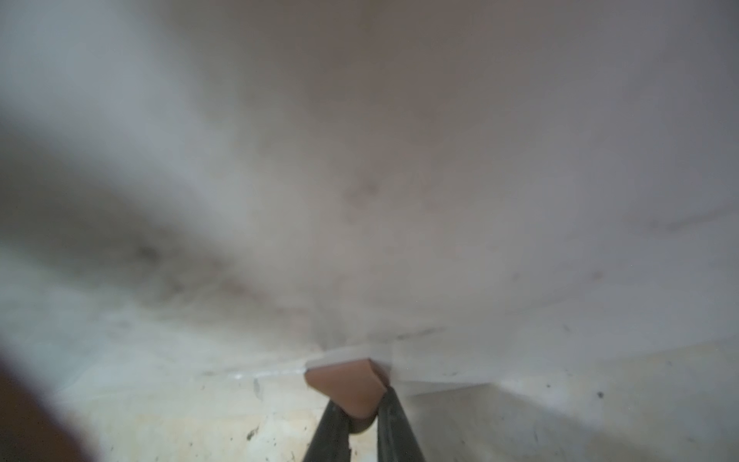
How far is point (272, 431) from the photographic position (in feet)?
0.414

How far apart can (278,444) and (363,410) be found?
69 millimetres

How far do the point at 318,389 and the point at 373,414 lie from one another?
0.78 inches

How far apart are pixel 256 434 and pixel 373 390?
8.4 cm

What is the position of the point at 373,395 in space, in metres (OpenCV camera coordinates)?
(0.003, 0.047, 0.085)

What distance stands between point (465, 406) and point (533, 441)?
0.023 metres

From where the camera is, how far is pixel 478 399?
0.101 metres

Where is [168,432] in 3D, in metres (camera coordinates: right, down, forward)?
(-0.114, 0.103, 0.149)

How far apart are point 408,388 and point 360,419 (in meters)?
0.028

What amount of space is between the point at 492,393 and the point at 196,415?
0.499ft

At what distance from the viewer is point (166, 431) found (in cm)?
15.0

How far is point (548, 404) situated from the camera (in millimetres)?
92

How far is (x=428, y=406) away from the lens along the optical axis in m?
0.106

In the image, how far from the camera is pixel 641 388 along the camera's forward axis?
0.084 metres

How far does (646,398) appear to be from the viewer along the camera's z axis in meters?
0.083

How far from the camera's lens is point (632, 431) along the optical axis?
0.265 feet

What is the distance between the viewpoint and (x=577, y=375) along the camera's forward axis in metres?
0.092

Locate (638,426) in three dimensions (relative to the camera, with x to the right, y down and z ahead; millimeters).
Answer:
(86, 54, 81)
